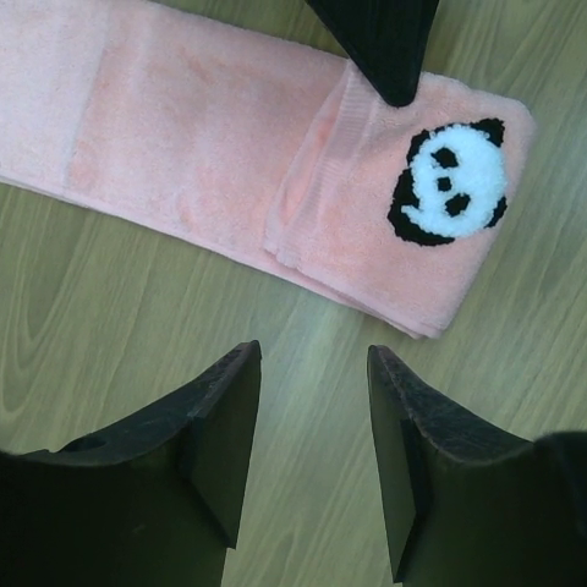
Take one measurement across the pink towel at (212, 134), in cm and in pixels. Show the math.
Real size ≈ 12.6 cm
Edge pixels: (177, 236), (248, 32)
Size in pixels = √((248 - 177)² + (236 - 32)²) = 216 px
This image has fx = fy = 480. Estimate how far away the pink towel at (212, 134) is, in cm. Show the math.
Depth = focal length · real size / size in pixels = 480 · 12.6 / 216 = 28.0 cm
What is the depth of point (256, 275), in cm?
28.9
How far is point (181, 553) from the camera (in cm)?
7.4
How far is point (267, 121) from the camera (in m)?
0.278
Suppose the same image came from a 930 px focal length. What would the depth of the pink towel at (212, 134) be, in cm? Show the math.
Depth = focal length · real size / size in pixels = 930 · 12.6 / 216 = 54.2 cm
